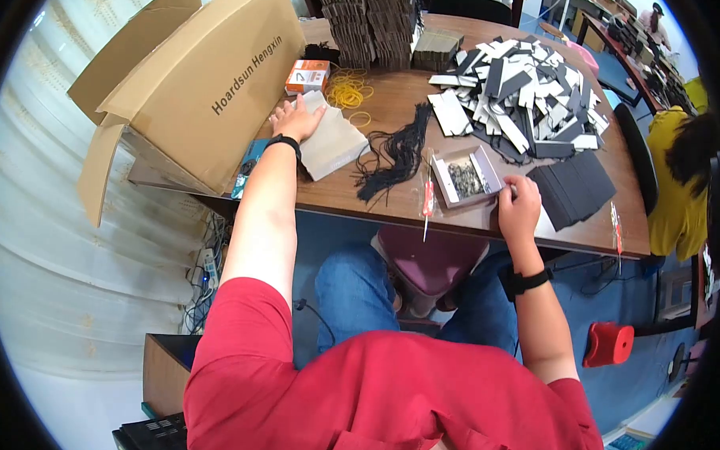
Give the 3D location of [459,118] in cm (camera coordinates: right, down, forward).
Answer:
(21.2, -22.1, 45.2)

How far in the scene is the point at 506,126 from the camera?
1.338 feet

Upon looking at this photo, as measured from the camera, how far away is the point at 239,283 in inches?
8.18

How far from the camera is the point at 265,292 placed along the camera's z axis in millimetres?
211

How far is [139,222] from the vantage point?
0.76 meters

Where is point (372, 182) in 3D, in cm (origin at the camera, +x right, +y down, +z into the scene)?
(2.3, -7.9, 44.9)

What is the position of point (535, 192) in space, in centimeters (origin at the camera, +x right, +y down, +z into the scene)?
(29.3, -5.0, 33.0)

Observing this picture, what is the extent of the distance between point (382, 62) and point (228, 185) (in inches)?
20.07

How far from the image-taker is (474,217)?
39.3cm

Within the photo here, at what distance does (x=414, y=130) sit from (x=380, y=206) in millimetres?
184

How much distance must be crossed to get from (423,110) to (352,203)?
266 mm

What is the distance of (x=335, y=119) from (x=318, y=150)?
8.2 cm

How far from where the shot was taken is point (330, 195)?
45.6cm

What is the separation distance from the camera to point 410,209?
1.384 ft

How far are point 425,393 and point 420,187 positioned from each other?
1.107 feet

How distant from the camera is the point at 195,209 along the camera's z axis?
45.29 inches

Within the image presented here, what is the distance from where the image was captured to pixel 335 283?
0.53m

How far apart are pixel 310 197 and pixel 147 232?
90.5 cm
